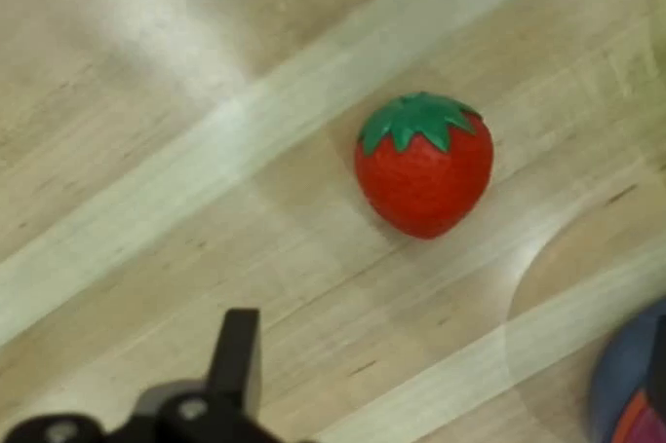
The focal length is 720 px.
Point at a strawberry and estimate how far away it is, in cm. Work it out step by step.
Position in the image: (424, 167)
Edges: (374, 210), (473, 110)
Size in the image = √((473 - 374)² + (210 - 110)²) = 141 px
Real size ≈ 4.4 cm
Distance = focal length · real size / size in the image = 720 · 4.4 / 141 = 22.5 cm
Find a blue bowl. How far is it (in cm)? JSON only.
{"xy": [630, 357], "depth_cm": 26.9}
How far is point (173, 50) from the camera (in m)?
0.248
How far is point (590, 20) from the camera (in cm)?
24.5
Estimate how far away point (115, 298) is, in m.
0.279
